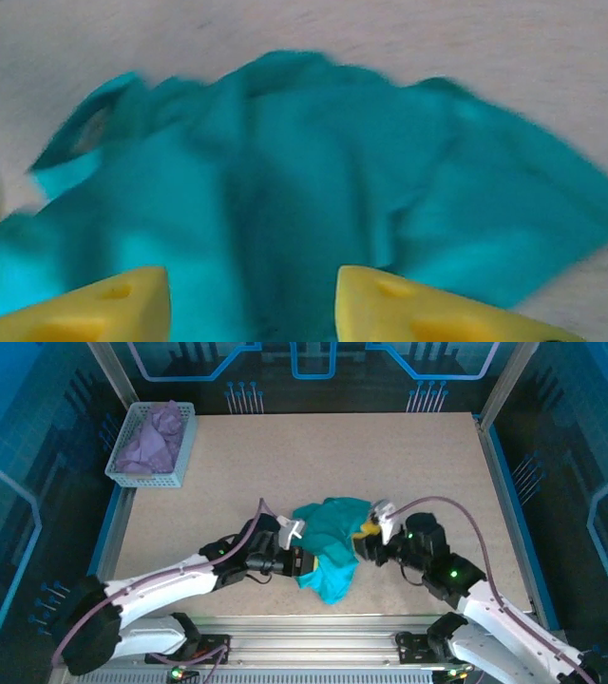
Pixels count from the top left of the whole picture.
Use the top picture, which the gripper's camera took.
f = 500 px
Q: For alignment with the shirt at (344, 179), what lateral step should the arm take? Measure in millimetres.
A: right: 51
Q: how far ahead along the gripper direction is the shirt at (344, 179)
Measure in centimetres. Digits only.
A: 15.0
